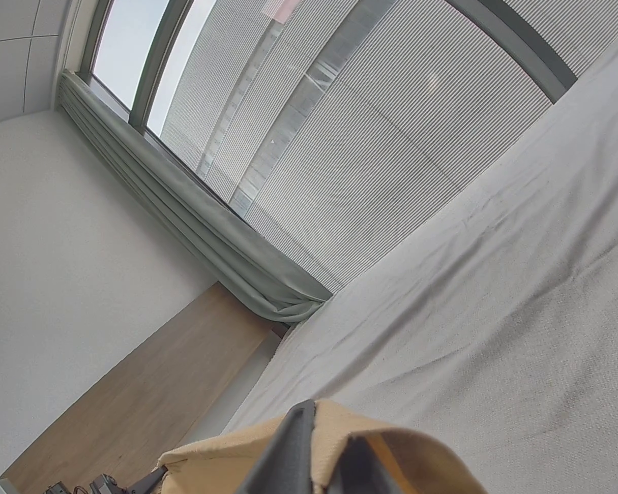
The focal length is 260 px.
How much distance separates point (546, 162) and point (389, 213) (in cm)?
69.1

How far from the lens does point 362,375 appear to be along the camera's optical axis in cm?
43.4

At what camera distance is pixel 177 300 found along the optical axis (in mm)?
1223

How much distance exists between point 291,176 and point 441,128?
67.5 centimetres

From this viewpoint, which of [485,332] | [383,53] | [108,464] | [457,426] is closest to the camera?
[457,426]

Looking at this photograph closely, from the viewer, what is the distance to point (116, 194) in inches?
55.91

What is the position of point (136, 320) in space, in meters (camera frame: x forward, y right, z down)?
(1.039, -0.783, 0.322)

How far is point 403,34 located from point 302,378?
3.994 feet

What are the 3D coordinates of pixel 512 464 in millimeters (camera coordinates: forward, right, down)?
(126, 154, 162)

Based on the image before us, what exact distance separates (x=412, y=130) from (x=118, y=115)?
1647 mm

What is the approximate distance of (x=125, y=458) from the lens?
2.068 ft

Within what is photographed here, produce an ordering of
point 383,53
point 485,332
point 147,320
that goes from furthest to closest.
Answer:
point 147,320 > point 383,53 > point 485,332

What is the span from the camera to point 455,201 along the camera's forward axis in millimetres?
779

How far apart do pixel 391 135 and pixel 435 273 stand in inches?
26.52

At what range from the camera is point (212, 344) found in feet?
3.703

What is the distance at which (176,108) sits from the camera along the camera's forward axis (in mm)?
1327

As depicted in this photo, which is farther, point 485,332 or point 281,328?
point 281,328

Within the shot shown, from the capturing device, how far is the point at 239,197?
1384mm

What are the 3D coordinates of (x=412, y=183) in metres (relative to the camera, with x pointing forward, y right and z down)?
(1.005, 0.413, -0.260)

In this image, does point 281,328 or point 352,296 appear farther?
point 281,328

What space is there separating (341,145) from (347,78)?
0.896 feet

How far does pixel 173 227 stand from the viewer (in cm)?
134.5
